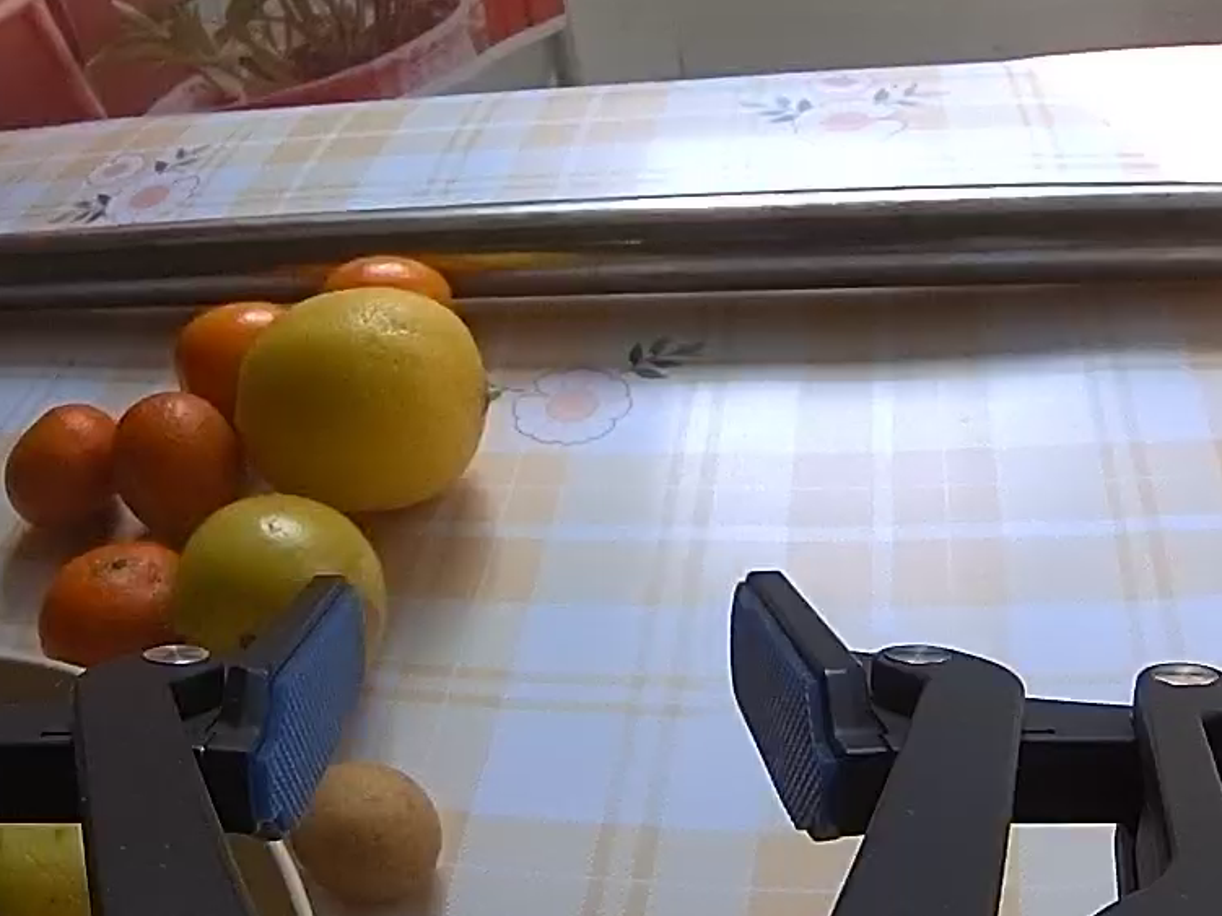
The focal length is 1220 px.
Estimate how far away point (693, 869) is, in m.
0.206
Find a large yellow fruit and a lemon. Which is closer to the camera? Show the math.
Large yellow fruit: pixel (362, 392), depth: about 27.0 cm
Lemon: pixel (254, 553), depth: about 23.6 cm
Depths: 23.6 < 27.0
Closer: lemon
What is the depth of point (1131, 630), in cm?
22.6
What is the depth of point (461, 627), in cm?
26.6
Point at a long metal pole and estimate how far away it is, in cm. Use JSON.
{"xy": [1012, 230], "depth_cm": 31.0}
